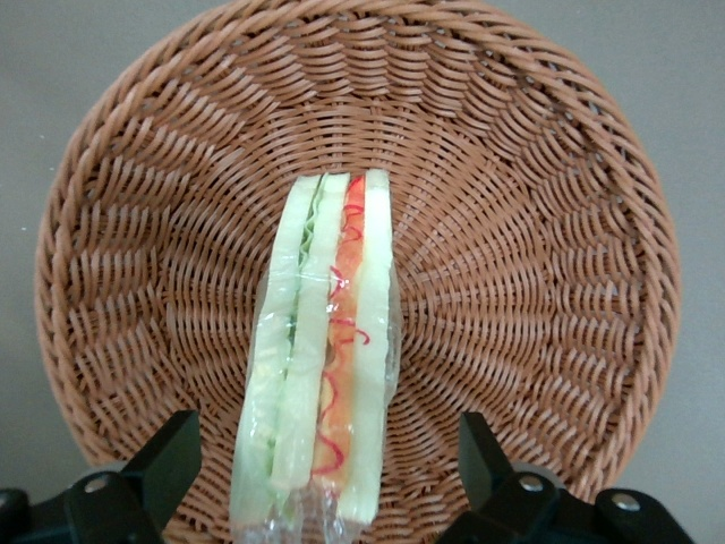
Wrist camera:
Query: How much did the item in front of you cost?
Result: I can't tell its price from this picture.
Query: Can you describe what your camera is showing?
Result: A plastic-wrapped sandwich with green and orange-red fillings lies in a round brown woven basket on a grey surface, with two black gripper fingers at the bottom of the view.
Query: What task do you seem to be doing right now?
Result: Picking up or placing a wrapped sandwich
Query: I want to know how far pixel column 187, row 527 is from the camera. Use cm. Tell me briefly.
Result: 22.4 cm from the camera.
